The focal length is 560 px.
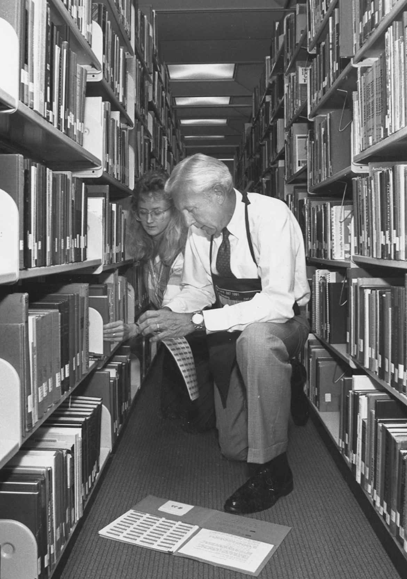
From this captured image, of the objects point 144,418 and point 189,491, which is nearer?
point 189,491

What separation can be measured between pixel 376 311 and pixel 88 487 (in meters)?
1.00

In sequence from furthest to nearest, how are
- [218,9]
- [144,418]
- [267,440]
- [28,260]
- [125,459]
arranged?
[218,9] → [144,418] → [125,459] → [267,440] → [28,260]

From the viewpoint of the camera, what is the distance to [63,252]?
1.54 metres

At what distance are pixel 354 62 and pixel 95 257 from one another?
1.10 metres

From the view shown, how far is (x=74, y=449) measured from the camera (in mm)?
1477

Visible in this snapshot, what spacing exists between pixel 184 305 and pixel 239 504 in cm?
82

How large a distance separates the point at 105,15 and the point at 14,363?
1.60m

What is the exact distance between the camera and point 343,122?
233cm

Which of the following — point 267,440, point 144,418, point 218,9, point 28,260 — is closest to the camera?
point 28,260

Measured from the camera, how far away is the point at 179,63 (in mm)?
5891

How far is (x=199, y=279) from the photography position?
2.28 meters

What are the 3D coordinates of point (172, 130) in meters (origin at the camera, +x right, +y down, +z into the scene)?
(-0.38, -1.96, 6.91)

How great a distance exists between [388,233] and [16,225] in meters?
1.00

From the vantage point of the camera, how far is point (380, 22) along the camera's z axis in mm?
1617

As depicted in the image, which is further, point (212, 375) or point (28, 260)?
point (212, 375)

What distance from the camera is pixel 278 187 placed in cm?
430

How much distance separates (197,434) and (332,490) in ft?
2.34

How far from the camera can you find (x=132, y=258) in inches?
110

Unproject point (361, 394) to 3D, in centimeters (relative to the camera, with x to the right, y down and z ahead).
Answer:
(51, 34, 180)

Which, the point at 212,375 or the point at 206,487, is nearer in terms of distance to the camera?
the point at 206,487

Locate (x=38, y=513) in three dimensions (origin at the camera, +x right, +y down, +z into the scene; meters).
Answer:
(-0.34, 0.46, 1.16)

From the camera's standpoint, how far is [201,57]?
578 cm
